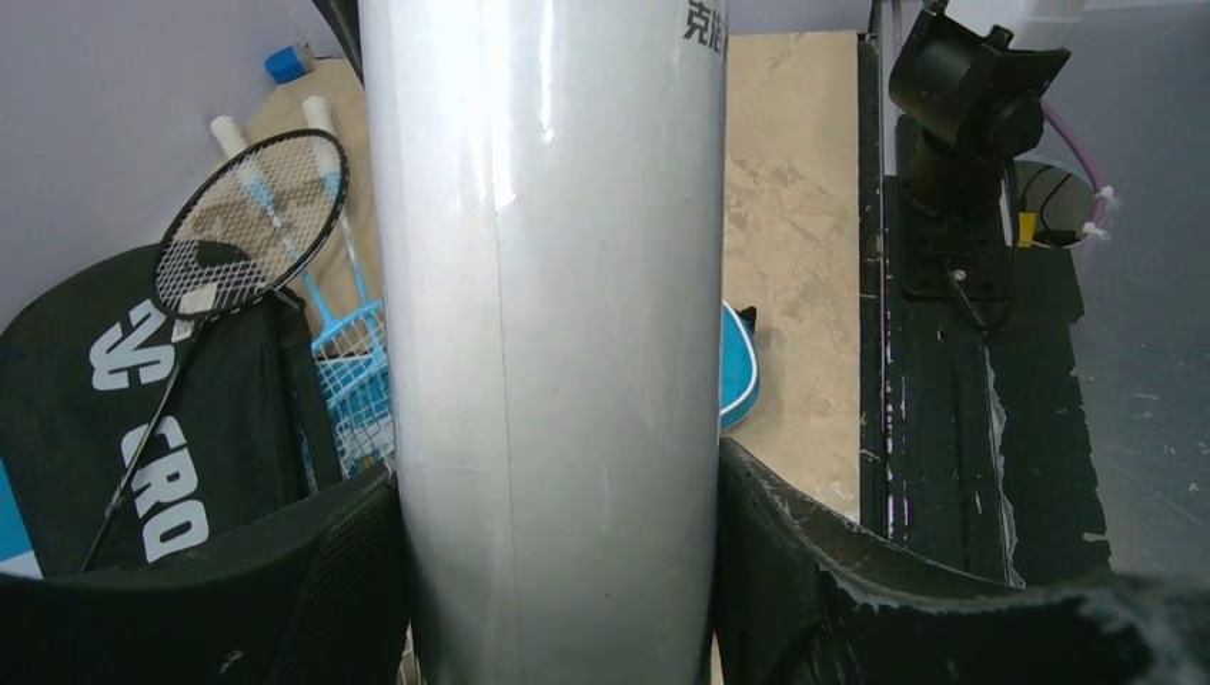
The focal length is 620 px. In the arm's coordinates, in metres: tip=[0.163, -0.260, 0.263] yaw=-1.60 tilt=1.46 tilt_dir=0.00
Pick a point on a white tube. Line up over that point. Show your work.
White tube: pixel (548, 103)
Where the gripper would land: (582, 451)
Error right in the image ≈ 0.017 m (measured parallel to the ground, though from here the point appears left of the landing spot)
Error up in the image ≈ 0.007 m
Image right, in the arm's axes = (cos(yaw), sin(yaw)) = (cos(-1.60), sin(-1.60)) = (-0.029, -1.000)
Image up, in the arm's axes = (-sin(yaw), cos(yaw)) = (1.000, -0.029)
Move = error right × image right + error up × image up = 0.017 × (-0.029, -1.000) + 0.007 × (1.000, -0.029) = (0.007, -0.017) m
New position = tip + move = (0.163, -0.260) + (0.007, -0.017) = (0.170, -0.277) m
Distance to move = √(0.007² + (-0.017)²) = 0.018 m
Lined up to begin with (within 0.02 m)? 0.018 < 0.02, so yes
